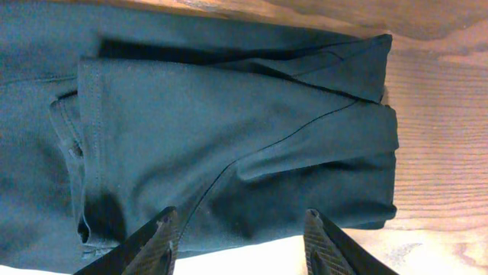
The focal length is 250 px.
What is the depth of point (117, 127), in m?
0.156
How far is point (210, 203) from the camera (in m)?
0.176
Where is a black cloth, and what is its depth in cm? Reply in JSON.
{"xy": [214, 117], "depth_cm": 16.3}
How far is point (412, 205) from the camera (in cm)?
24.3
